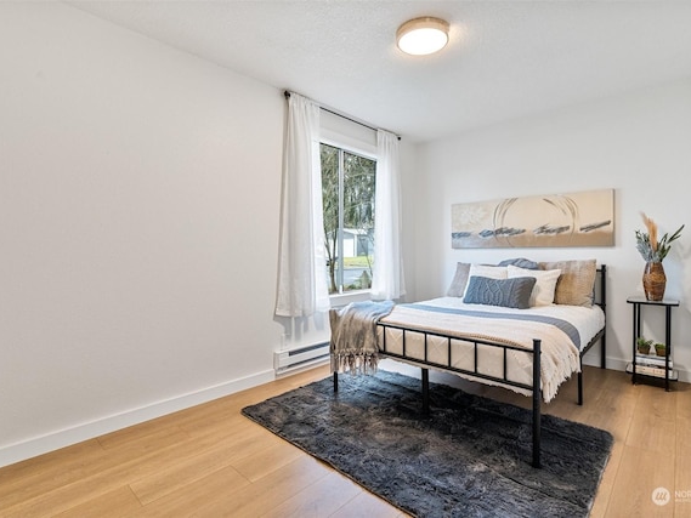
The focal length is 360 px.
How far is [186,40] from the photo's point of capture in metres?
2.45

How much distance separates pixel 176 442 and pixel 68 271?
117cm

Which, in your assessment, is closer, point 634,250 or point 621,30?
point 621,30

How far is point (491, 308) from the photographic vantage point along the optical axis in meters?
2.98

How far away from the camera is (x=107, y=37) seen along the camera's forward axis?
88.8 inches

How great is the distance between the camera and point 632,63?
2.66 metres

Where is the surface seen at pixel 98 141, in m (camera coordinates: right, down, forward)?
(-1.48, -0.71, 2.23)

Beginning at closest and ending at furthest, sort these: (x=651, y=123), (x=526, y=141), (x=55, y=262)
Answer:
(x=55, y=262) < (x=651, y=123) < (x=526, y=141)

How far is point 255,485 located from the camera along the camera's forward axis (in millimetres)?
1735

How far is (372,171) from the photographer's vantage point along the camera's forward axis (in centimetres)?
426

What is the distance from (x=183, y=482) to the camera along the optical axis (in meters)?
1.78

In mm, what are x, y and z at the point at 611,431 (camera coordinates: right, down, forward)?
(1580, 1024, 2127)

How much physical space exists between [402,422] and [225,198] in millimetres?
2036

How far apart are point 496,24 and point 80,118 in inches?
100

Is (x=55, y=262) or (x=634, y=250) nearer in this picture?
(x=55, y=262)

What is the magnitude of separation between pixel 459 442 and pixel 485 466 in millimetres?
235

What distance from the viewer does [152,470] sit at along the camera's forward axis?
1.88 metres

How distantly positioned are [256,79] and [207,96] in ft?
1.55

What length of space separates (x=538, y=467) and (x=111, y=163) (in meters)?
2.92

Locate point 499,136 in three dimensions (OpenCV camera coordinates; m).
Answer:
(1.69, -1.34, 3.96)

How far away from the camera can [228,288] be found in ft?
9.31

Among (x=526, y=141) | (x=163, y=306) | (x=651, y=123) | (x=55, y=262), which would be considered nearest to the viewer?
(x=55, y=262)

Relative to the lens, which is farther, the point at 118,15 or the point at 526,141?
the point at 526,141
